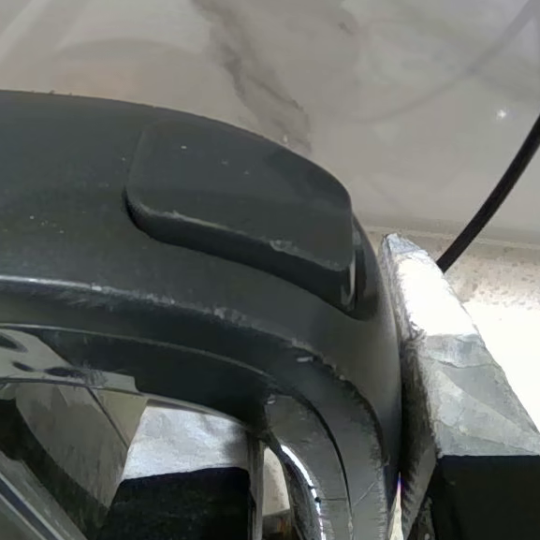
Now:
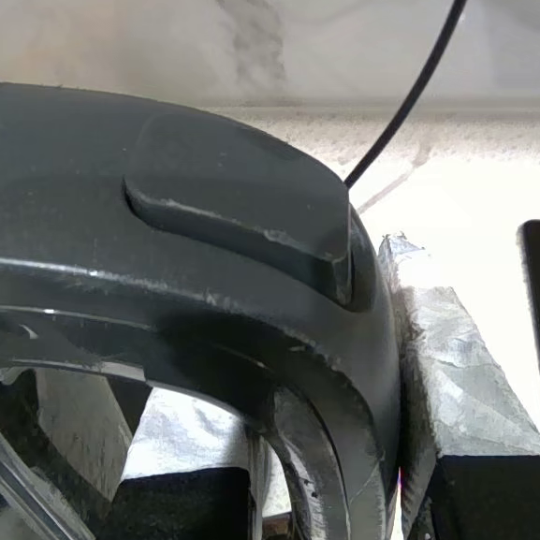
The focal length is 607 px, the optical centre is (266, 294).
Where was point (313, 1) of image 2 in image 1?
[354, 104]
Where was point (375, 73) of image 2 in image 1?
[420, 193]
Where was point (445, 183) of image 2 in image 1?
[490, 327]
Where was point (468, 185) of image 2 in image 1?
[519, 333]
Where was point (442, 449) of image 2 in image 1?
on the gripper
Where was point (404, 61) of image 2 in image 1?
[457, 184]
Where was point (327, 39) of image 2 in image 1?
[365, 149]
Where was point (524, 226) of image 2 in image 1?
out of view
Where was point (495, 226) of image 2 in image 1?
out of view
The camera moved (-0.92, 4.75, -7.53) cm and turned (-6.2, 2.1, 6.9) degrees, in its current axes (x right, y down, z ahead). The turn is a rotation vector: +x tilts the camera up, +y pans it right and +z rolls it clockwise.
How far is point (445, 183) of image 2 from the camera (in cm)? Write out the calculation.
In image 1: (490, 327)
Lens distortion: small
Without the rotation = (490, 327) rotated by (6.2, -2.1, -6.9) degrees = (464, 236)
Shift in y = 236 - 183 = 53 px
Pixels from centre = 236 - 294 = -58 px
Depth = (focal length × move down - pixels from centre × move ahead) / shift = (607 × 4.75 - (-58) × (-7.53)) / 53 = (2883.25 - 436.74) / 53 = 2446.51 / 53 = 46.2 cm
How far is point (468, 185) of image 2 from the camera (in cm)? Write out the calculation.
In image 1: (519, 333)
Lens distortion: small
Without the rotation = (519, 333) rotated by (6.2, -2.1, -6.9) degrees = (493, 238)
Shift in y = 238 - 185 = 53 px
Pixels from centre = 238 - 294 = -56 px
Depth = (focal length × move down - pixels from centre × move ahead) / shift = (607 × 4.75 - (-56) × (-7.53)) / 53 = (2883.25 - 421.68) / 53 = 2461.57 / 53 = 46.4 cm
